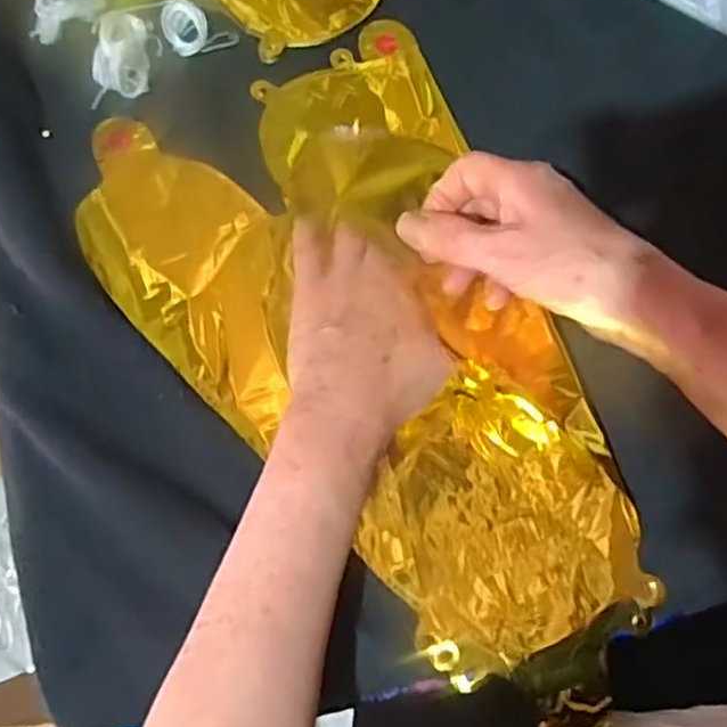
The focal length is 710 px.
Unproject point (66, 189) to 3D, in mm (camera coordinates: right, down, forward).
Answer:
(-193, -114, 465)

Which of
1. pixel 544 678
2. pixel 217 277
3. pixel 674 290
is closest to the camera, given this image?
pixel 674 290

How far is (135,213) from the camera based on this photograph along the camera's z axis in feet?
1.46

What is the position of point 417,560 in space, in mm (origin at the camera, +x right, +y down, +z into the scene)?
(29, 105, 383)

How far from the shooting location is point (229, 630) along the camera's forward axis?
1.026ft

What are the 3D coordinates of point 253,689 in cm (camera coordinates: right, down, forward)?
(-4.5, 13.3, 29.9)

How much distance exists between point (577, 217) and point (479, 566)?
0.19 metres

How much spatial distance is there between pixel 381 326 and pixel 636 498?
0.569 feet

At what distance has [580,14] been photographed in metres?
0.48

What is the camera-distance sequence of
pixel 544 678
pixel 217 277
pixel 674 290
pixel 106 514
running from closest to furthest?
pixel 674 290 → pixel 544 678 → pixel 106 514 → pixel 217 277

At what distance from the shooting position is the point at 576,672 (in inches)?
14.30

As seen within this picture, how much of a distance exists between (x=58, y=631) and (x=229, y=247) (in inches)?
9.27

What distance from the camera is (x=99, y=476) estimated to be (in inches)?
15.92

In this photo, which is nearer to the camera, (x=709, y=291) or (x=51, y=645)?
(x=709, y=291)

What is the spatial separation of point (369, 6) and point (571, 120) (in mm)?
166

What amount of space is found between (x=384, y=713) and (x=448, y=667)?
0.18m

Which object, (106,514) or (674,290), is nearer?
(674,290)

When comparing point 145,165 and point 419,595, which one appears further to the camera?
point 145,165

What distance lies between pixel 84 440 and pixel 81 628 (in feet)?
0.33

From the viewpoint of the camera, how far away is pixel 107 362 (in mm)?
426

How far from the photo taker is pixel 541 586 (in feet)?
1.23

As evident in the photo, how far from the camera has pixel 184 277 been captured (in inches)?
17.27

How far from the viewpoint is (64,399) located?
0.42 m
